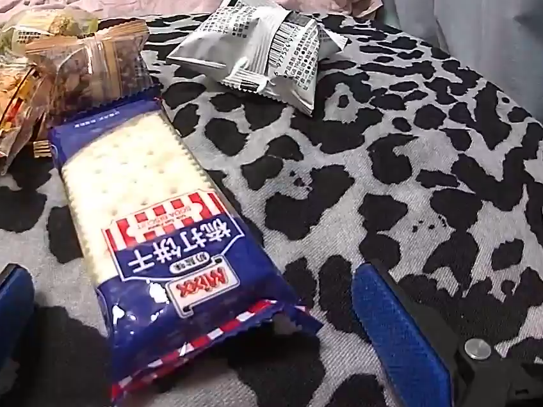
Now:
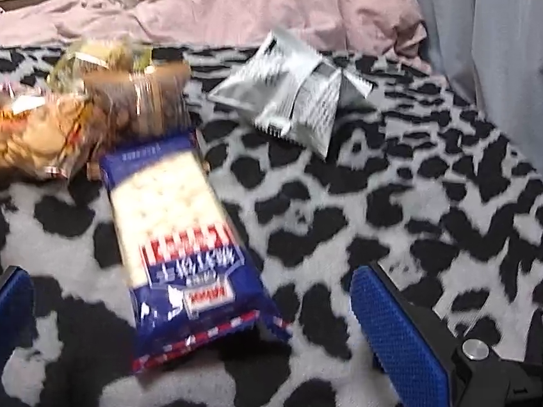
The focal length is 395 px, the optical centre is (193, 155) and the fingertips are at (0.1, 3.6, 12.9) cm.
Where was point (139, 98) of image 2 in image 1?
[91, 59]
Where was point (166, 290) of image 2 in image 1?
[144, 282]
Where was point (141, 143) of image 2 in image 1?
[96, 109]
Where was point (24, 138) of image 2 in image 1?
out of view
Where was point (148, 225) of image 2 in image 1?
[112, 201]
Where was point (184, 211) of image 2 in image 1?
[156, 180]
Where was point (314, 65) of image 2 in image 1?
[284, 15]
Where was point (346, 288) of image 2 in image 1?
[366, 258]
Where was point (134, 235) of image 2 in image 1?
[95, 216]
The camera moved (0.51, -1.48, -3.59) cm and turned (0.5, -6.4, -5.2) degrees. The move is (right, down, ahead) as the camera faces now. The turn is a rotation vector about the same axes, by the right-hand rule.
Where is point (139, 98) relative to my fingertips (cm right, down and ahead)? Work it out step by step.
Same point in image 1: (91, 59)
Lens distortion: too large to triangulate
Depth ≈ 21.5 cm
Right of the camera = (x − centre x) × depth / focal length = (139 − 193) × 21.5 / 395 = -2.9 cm
Down from the camera = (y − centre y) × depth / focal length = (98 − 155) × 21.5 / 395 = -3.1 cm
From the fingertips = (right, down, depth) − fingertips = (-2.9, -3.1, 21.5) − (0.1, 3.6, 12.9) = (-3.0, -6.7, 8.6) cm
If I closed now, would that point be between the fingertips? no
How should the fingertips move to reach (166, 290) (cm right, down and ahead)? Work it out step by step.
Same point in image 1: (144, 282)
Lens distortion: too large to triangulate
Depth ≈ 13.5 cm
Right of the camera ≈ -0.9 cm
Down from the camera ≈ 4.8 cm
From the fingertips = (right, down, depth) − fingertips = (-0.9, 4.8, 13.5) − (0.1, 3.6, 12.9) = (-1.0, 1.2, 0.6) cm
If I closed now, would that point be between the fingertips? maybe
